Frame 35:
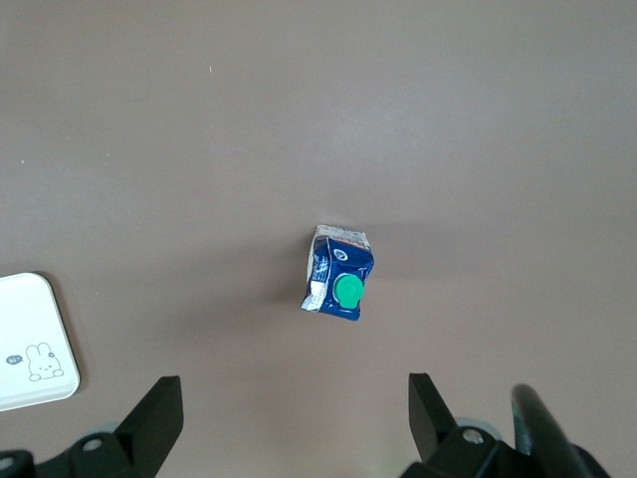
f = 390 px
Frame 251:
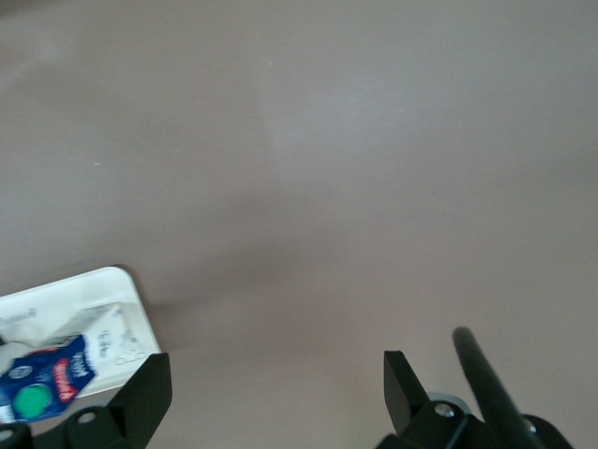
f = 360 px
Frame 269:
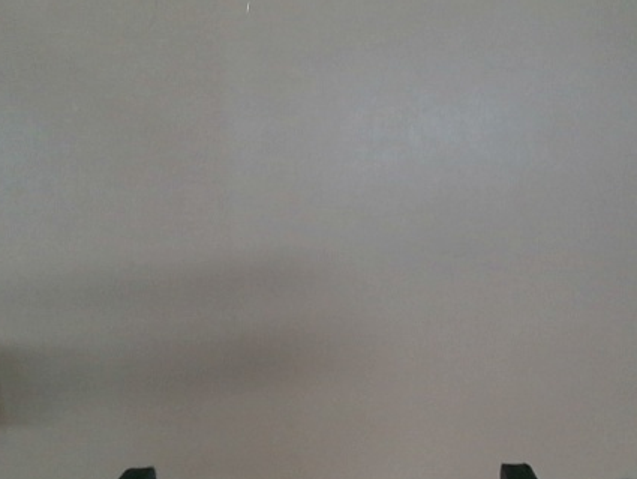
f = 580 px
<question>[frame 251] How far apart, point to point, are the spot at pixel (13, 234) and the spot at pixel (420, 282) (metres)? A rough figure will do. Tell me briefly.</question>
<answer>The distance is about 0.71 meters.</answer>
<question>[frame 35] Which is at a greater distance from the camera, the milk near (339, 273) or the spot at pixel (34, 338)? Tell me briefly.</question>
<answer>The spot at pixel (34, 338) is the farther one.</answer>
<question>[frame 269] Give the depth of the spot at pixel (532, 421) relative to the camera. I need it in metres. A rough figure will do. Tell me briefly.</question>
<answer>I'd say 0.64 meters.</answer>
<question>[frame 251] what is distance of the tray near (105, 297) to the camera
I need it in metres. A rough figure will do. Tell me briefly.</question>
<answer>Looks like 0.63 meters.</answer>
